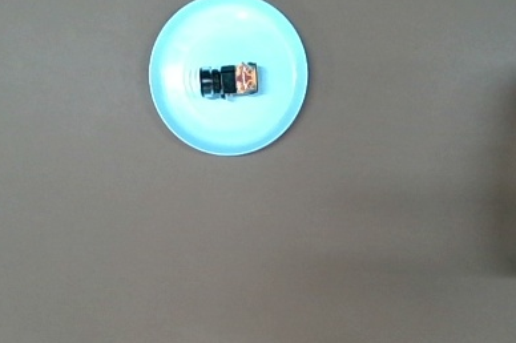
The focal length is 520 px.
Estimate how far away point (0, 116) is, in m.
0.64
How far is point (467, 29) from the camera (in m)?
0.60
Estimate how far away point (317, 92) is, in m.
0.62
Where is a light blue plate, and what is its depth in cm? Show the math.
Pixel: (220, 29)
Edge pixels: (149, 74), (306, 74)
Size in pixels = 306 - 149 = 157 px
Real size: about 18.4 cm
Depth = focal length * real size / size in pixels = 520 * 18.4 / 157 = 60.9 cm
